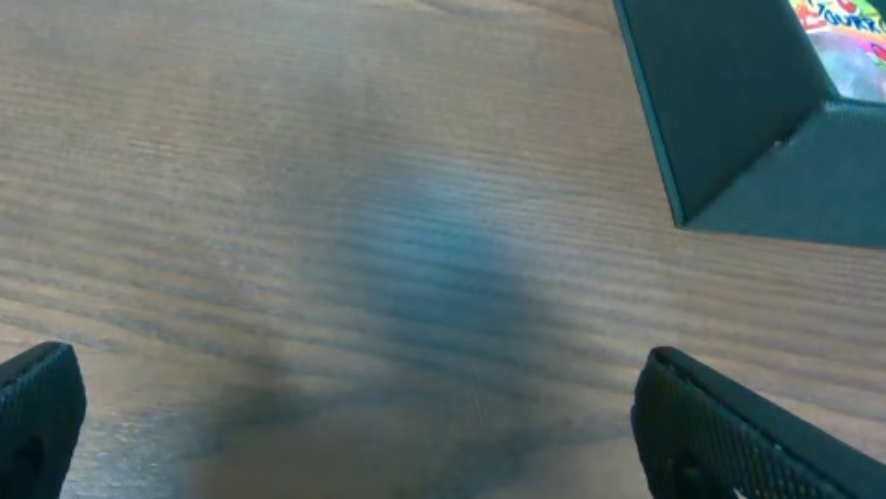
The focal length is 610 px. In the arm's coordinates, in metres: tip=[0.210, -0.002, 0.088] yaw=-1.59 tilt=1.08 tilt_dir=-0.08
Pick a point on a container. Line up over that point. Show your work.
Container: pixel (739, 108)
Spot straight below the gripper: (313, 478)
Offset right in the picture ≈ 0.142 m
Offset up in the picture ≈ 0.112 m
Picture right, in the arm's axes = (cos(yaw), sin(yaw)) = (cos(-1.59), sin(-1.59)) = (-0.019, -1.000)
Picture up, in the arm's axes = (-sin(yaw), cos(yaw)) = (1.000, -0.019)
Move = offset right × picture right + offset up × picture up = 0.142 × (-0.019, -1.000) + 0.112 × (1.000, -0.019) = (0.109, -0.144) m
New position = tip + move = (0.210, -0.002) + (0.109, -0.144) = (0.319, -0.146) m
Distance to move = √(0.109² + (-0.144)²) = 0.181 m
Lined up to begin with (within 0.02 m)? 0.181 ≥ 0.02, so no
